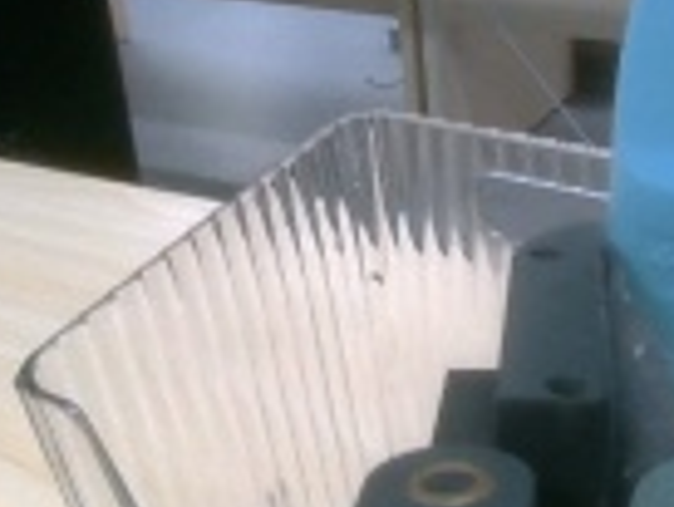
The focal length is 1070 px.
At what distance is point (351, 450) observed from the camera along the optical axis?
9.28 inches

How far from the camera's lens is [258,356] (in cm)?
21.3

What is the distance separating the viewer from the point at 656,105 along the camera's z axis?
8.8cm

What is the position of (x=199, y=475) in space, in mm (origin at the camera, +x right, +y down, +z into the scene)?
(-24, 40, 205)

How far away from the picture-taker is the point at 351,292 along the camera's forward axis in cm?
22.5

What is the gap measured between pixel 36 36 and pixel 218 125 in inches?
33.74

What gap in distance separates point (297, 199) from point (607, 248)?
0.400ft

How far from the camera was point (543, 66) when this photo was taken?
1.602 meters

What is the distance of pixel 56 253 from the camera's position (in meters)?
0.439

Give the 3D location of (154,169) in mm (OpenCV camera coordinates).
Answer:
(-317, -153, 2068)

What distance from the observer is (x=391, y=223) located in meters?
0.224

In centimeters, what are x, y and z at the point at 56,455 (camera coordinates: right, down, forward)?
(-4.0, 3.0, 17.1)

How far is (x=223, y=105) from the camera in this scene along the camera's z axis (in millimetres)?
2310

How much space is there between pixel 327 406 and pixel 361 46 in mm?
2386

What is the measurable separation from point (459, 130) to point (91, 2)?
3.896 ft

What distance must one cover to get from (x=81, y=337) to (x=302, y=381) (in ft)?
0.182

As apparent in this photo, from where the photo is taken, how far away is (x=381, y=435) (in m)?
0.240

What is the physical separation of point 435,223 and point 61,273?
0.780 feet
